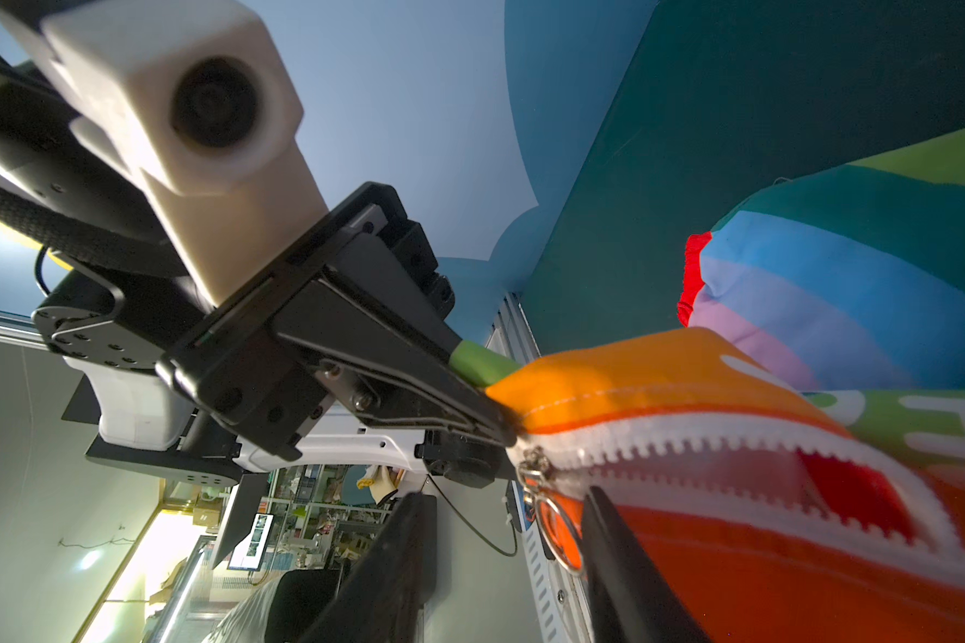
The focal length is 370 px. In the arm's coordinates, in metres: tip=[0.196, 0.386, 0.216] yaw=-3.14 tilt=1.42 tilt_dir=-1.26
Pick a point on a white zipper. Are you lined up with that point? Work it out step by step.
White zipper: pixel (705, 440)
Going straight down, the gripper lands at: (908, 572)
Offset right in the picture ≈ 0.040 m (as if seen from straight overhead; perspective puts the point's pixel left of the landing spot)
Offset up in the picture ≈ 0.008 m
Picture right, in the arm's axes = (cos(yaw), sin(yaw)) = (cos(-3.14), sin(-3.14)) = (-1.000, -0.002)
Picture up, in the arm's axes = (-sin(yaw), cos(yaw)) = (0.002, -1.000)
Move = offset right · picture right + offset up · picture up = 0.040 · (-1.000, -0.002) + 0.008 · (0.002, -1.000) = (-0.040, -0.008) m
New position = tip + move = (0.196, 0.386) + (-0.040, -0.008) = (0.156, 0.378) m
Length of the move = √((-0.040)² + (-0.008)²) = 0.041 m
Lined up (within 0.02 m)? 0.041 ≥ 0.02, so no
